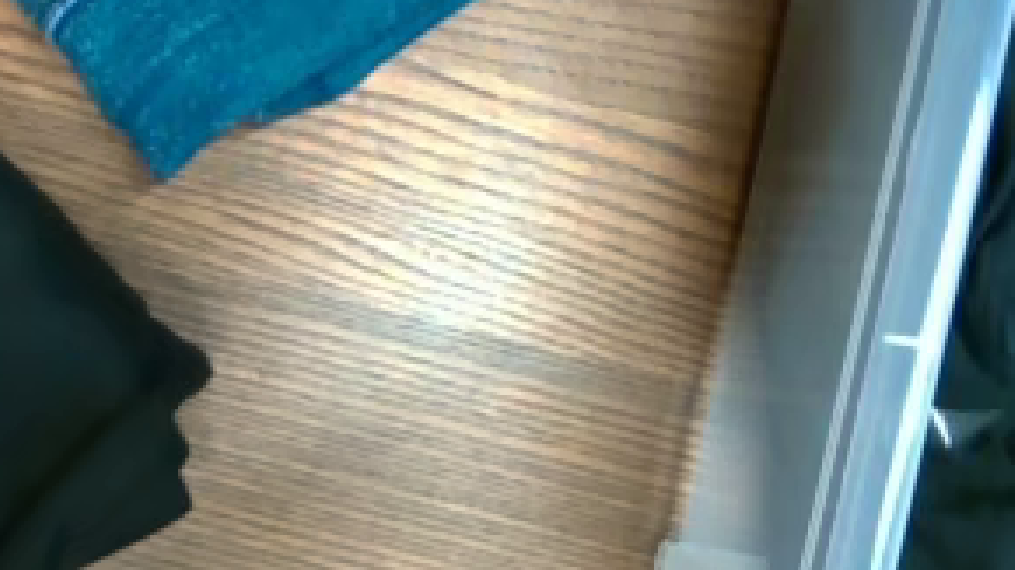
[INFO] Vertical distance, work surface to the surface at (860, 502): 5.2 inches.
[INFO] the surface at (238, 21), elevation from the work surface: 1.6 inches.
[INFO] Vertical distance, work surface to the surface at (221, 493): 0.0 inches.
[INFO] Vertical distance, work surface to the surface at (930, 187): 5.2 inches.
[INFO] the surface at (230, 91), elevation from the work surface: 1.7 inches.
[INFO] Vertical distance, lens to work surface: 12.9 inches.
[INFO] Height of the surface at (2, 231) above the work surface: 1.4 inches.
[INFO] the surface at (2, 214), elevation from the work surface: 1.3 inches.
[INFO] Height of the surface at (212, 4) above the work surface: 1.7 inches.
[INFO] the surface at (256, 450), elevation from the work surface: 0.0 inches.
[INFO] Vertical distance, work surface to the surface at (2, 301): 1.5 inches.
